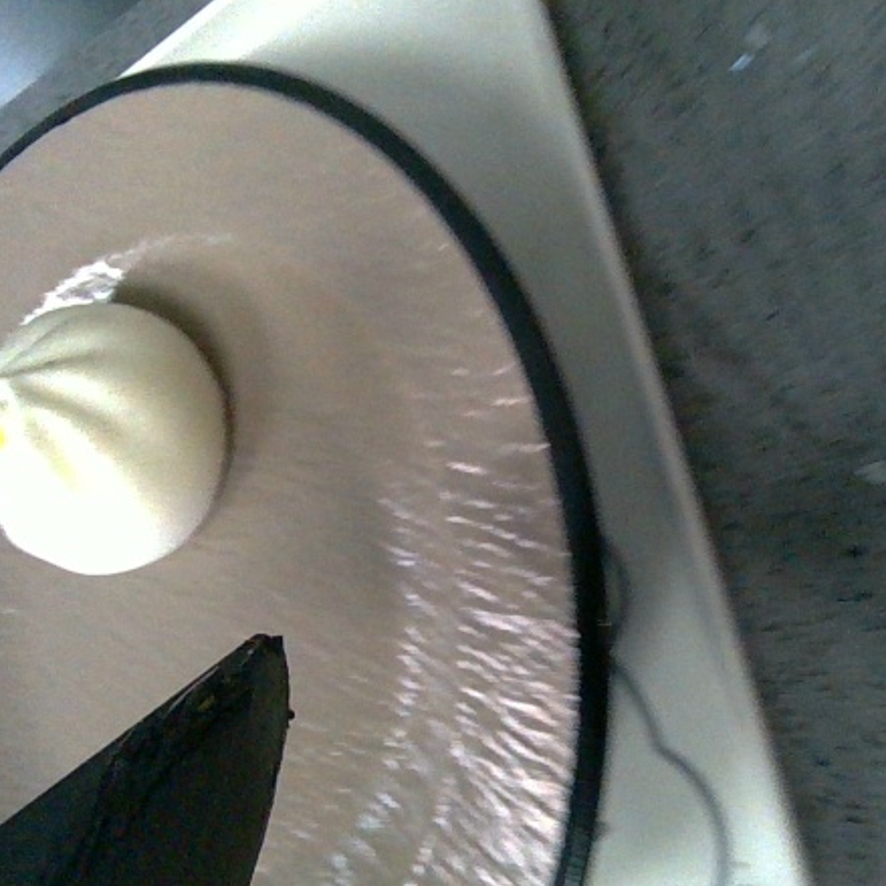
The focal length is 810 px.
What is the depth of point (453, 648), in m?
0.17
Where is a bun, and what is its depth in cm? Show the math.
Position in the image: (99, 463)
Opposite edges: (48, 562), (148, 313)
Apparent size = √((148 - 48)² + (562 - 313)²) = 268 px
True size ≈ 5.9 cm
Distance from the camera = focal length × true size / apparent size = 810 × 5.9 / 268 = 17.8 cm
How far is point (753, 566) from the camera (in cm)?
15.2
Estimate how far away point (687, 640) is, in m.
0.15
